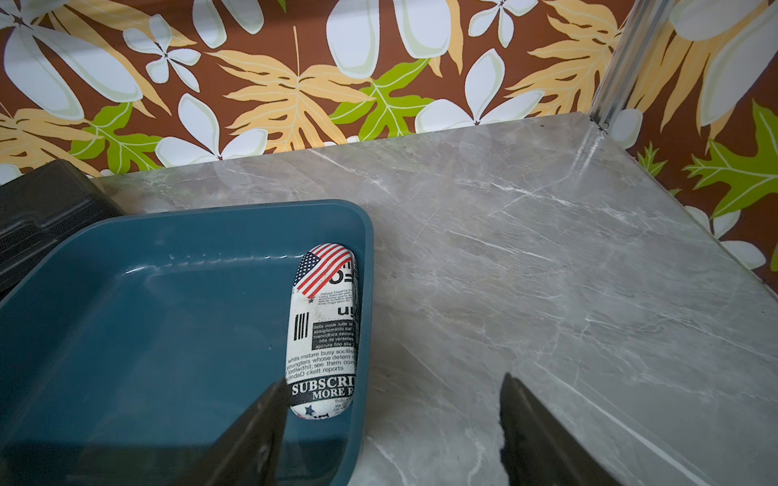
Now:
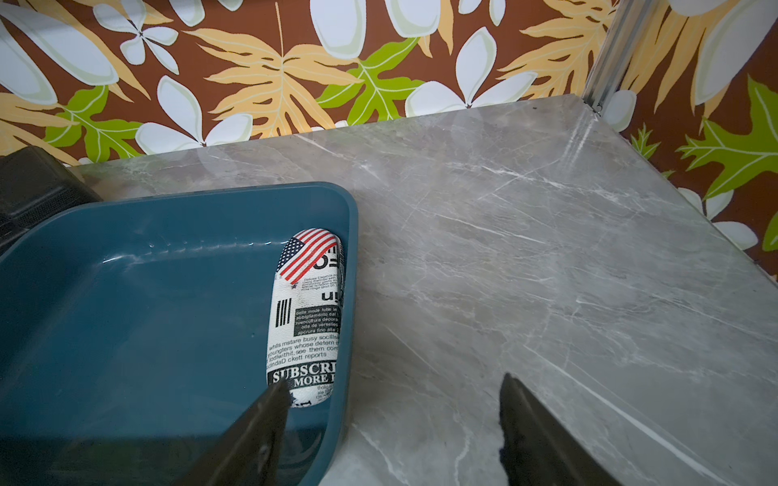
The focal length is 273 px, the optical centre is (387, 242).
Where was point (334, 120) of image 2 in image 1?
[346, 136]
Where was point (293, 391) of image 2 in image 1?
[311, 404]
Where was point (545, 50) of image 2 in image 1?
[552, 70]
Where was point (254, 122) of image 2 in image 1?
[269, 136]
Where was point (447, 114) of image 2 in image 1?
[456, 131]
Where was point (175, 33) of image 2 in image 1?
[198, 54]
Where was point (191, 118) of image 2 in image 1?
[209, 133]
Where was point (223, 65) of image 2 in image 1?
[242, 83]
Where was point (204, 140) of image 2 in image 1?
[221, 153]
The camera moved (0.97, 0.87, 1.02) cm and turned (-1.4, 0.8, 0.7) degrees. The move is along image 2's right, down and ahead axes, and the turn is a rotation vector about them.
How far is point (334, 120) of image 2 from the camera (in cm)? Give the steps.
Match in image 1: (346, 136)
Lens distortion: small, but non-square pixels can throw off triangulation
Depth by eye ≈ 50.8 cm
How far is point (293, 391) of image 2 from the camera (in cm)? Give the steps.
Match in image 1: (311, 404)
Lens distortion: small, but non-square pixels can throw off triangulation
Depth by eye ≈ 20.2 cm
